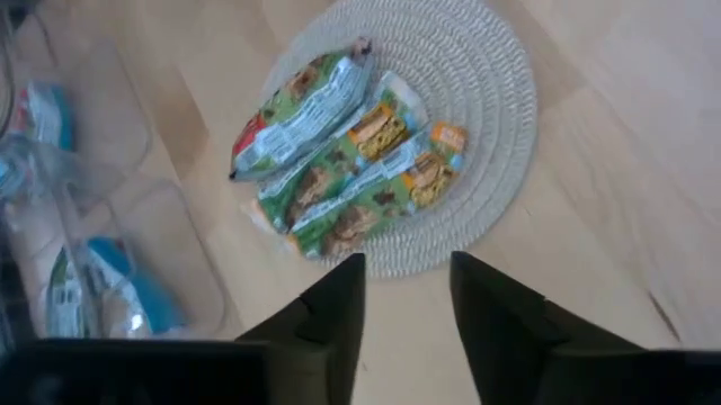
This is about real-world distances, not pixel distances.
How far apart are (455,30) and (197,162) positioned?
23.1 centimetres

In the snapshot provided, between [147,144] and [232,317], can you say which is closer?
[232,317]

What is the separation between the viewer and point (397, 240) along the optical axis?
0.24 metres

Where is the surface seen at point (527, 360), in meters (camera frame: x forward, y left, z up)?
(0.062, -0.028, -0.026)

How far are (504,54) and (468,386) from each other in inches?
8.15

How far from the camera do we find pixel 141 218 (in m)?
0.33

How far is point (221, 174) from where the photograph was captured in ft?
0.99

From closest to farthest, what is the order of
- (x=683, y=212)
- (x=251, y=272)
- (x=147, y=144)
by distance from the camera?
(x=683, y=212), (x=251, y=272), (x=147, y=144)

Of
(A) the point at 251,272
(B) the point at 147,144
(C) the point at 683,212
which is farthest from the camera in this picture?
(B) the point at 147,144

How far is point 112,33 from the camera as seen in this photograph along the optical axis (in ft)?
1.22

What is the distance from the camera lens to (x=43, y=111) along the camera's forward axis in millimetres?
355

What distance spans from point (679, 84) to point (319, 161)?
20.8 cm

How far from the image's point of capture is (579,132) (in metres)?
0.21

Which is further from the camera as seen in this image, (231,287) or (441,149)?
(231,287)

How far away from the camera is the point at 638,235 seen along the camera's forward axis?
0.641 feet

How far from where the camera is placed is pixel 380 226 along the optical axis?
229mm

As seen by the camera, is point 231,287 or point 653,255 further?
point 231,287

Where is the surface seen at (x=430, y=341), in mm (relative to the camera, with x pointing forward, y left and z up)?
(230, -43, -86)

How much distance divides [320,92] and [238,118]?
3.72 inches

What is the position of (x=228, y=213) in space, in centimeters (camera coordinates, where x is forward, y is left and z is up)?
(29.7, 11.0, -0.6)

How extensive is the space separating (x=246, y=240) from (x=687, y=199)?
0.926 ft

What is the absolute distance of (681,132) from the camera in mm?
192

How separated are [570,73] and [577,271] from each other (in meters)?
0.12
